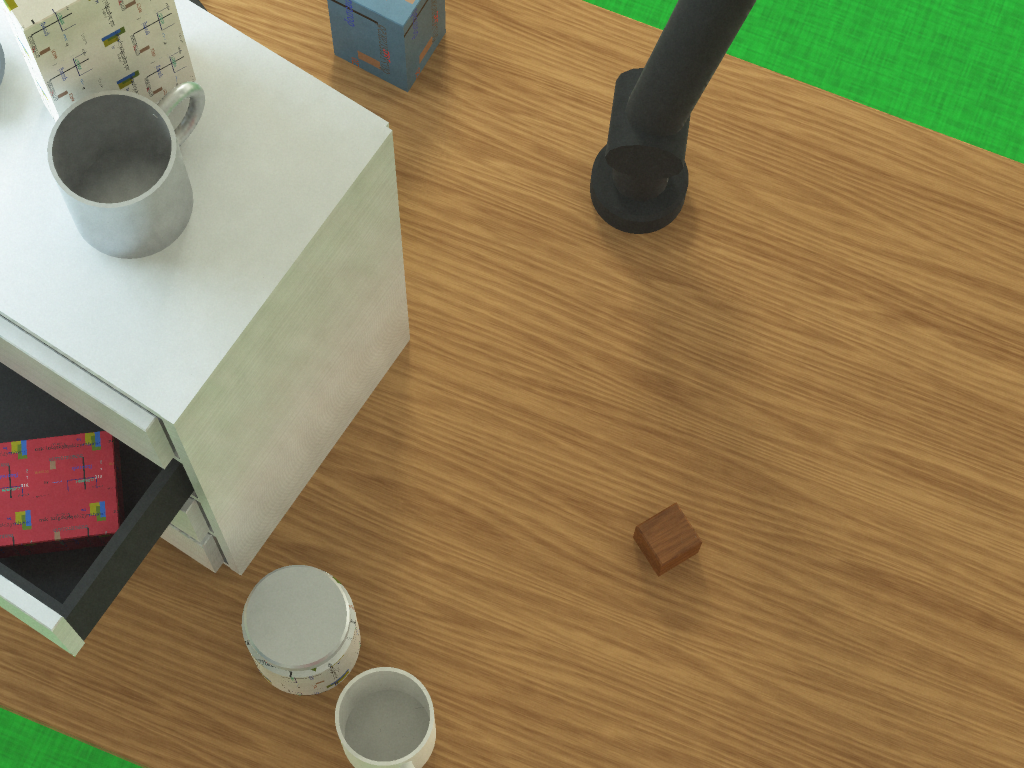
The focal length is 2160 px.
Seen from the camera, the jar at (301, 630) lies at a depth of 164 cm.
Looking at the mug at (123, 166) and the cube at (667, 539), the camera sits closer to the mug.
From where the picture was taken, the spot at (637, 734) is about 173 cm away.
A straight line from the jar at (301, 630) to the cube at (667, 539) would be 31 cm long.
